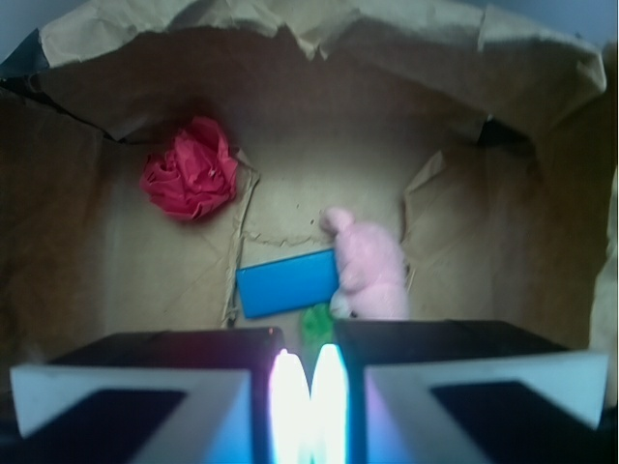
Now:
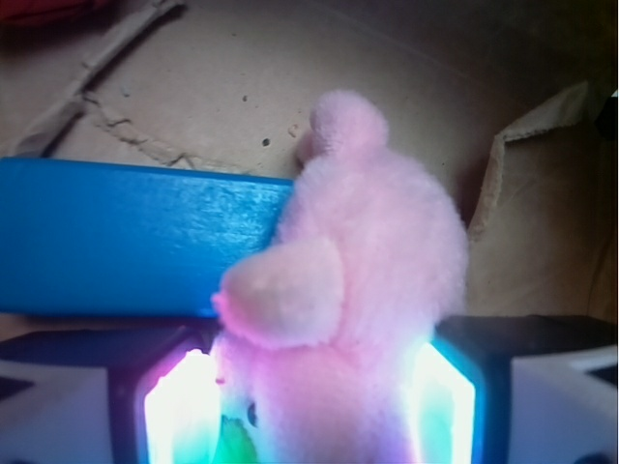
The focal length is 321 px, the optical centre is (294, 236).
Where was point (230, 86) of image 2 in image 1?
[292, 204]
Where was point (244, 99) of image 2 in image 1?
[297, 206]
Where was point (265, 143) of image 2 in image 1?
[312, 222]
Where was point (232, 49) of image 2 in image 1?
[286, 186]
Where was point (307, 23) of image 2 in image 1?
[312, 156]
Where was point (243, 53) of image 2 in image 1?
[291, 186]
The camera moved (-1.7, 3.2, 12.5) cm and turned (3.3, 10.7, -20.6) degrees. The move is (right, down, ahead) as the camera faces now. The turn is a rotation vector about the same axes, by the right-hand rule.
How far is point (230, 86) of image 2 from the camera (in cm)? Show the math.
Same point in image 1: (292, 204)
Lens distortion: small
With the camera's turn undone = (292, 204) rotated by (-3.3, -10.7, 20.6) degrees = (241, 212)
Parallax in y = 212 − 86 = 126 px
Pixels from centre = 212 − 236 = -24 px
Depth = (focal length × move down − pixels from centre × move ahead) / parallax = (321 × 3.2 − (-24) × 12.5) / 126 = (1027.2 − (-300)) / 126 = 1327.2 / 126 = 10.5 cm
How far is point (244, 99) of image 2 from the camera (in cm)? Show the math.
Same point in image 1: (297, 206)
Lens distortion: small
With the camera's turn undone = (297, 206) rotated by (-3.3, -10.7, 20.6) degrees = (245, 216)
Parallax in y = 216 − 99 = 117 px
Pixels from centre = 216 − 236 = -20 px
Depth = (focal length × move down − pixels from centre × move ahead) / parallax = (321 × 3.2 − (-20) × 12.5) / 117 = (1027.2 − (-250)) / 117 = 1277.2 / 117 = 10.9 cm
